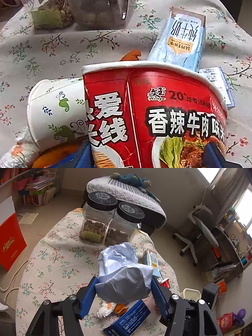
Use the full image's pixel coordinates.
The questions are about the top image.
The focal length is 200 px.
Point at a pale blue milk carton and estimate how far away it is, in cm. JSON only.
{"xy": [180, 39], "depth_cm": 21.6}
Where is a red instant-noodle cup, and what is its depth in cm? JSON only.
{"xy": [157, 110], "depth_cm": 11.2}
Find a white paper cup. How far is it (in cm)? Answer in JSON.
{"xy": [53, 110], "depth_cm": 17.2}
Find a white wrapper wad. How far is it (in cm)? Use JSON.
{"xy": [16, 159], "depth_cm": 16.6}
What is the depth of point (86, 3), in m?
0.267
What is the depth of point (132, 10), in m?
0.318
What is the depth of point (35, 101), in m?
0.177
